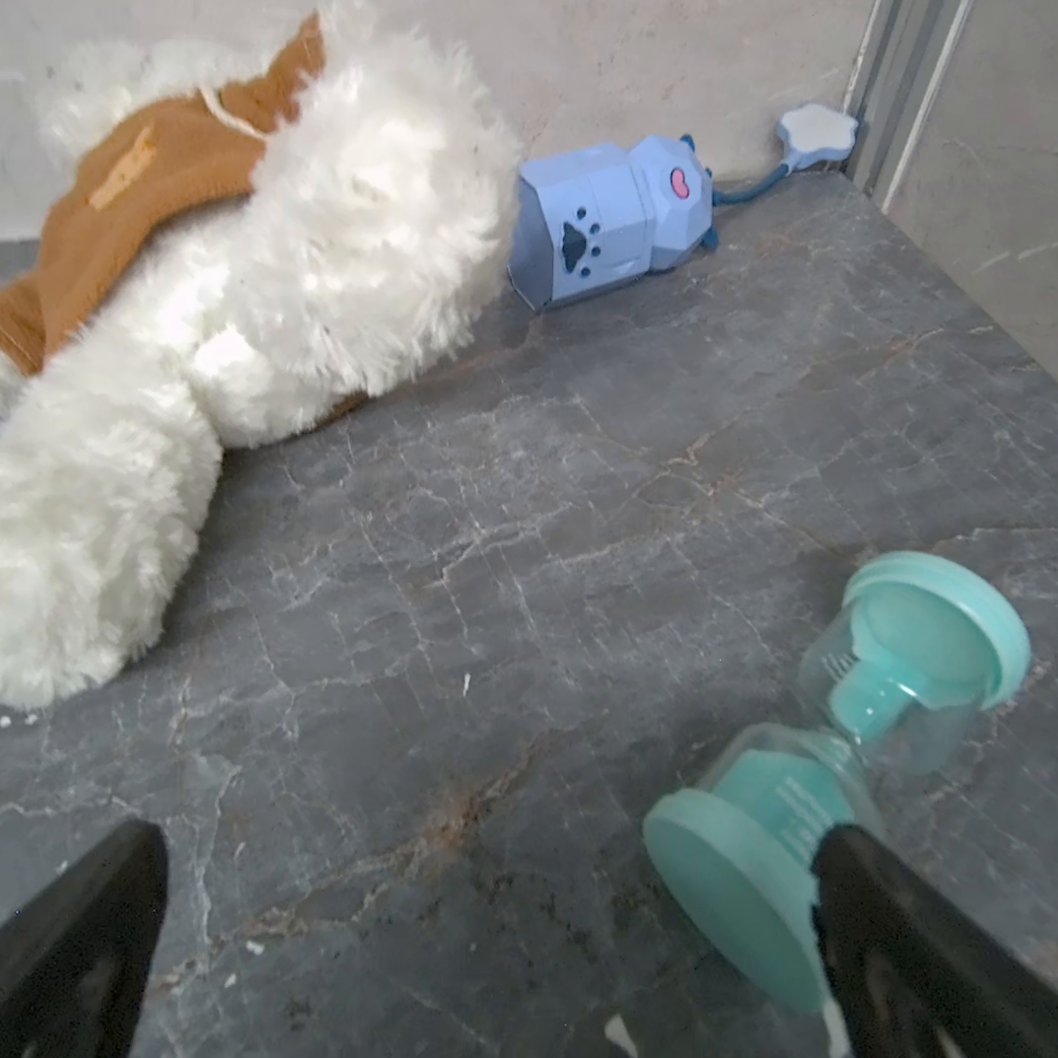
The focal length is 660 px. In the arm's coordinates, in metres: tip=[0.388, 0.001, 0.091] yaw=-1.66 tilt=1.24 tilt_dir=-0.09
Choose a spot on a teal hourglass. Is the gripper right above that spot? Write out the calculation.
Teal hourglass: at (848, 752)
Going straight down, the gripper lands at: (492, 973)
Error right in the picture ≈ 0.081 m
Error up in the picture ≈ 0.030 m
Picture right, in the arm's axes = (cos(yaw), sin(yaw)) = (cos(-1.66), sin(-1.66)) = (-0.089, -0.996)
Picture up, in the arm's axes = (-sin(yaw), cos(yaw)) = (0.996, -0.089)
Move = error right × picture right + error up × picture up = 0.081 × (-0.089, -0.996) + 0.030 × (0.996, -0.089) = (0.023, -0.083) m
Goal = tip + move = (0.388, 0.001) + (0.023, -0.083) = (0.411, -0.082) m
Length of the move = √(0.023² + (-0.083)²) = 0.086 m
Lined up (within 0.02 m)? 0.086 ≥ 0.02, so no
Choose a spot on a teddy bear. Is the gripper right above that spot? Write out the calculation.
Teddy bear: at (202, 292)
Going straight down, the gripper lands at: (492, 973)
Error right in the picture ≈ -0.089 m
Error up in the picture ≈ 0.154 m
Picture right, in the arm's axes = (cos(yaw), sin(yaw)) = (cos(-1.66), sin(-1.66)) = (-0.089, -0.996)
Picture up, in the arm's axes = (-sin(yaw), cos(yaw)) = (0.996, -0.089)
Move = error right × picture right + error up × picture up = -0.089 × (-0.089, -0.996) + 0.154 × (0.996, -0.089) = (0.161, 0.075) m
Goal = tip + move = (0.388, 0.001) + (0.161, 0.075) = (0.549, 0.076) m
Length of the move = √(0.161² + 0.075²) = 0.178 m
Lined up (within 0.02 m)? 0.178 ≥ 0.02, so no
